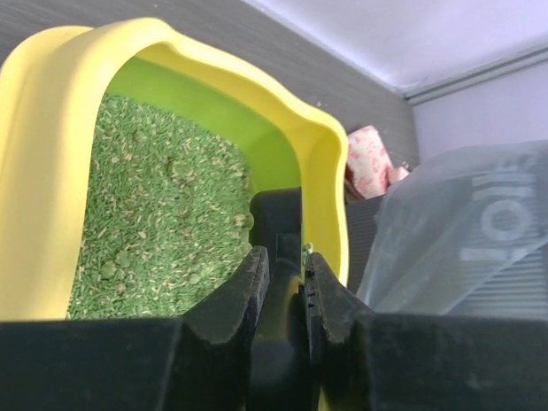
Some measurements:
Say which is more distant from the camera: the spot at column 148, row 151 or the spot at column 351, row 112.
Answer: the spot at column 351, row 112
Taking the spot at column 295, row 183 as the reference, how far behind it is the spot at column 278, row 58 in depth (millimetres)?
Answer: 142 mm
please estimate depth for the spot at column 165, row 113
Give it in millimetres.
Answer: 362 mm
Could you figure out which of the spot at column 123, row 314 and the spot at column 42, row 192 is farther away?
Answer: the spot at column 123, row 314
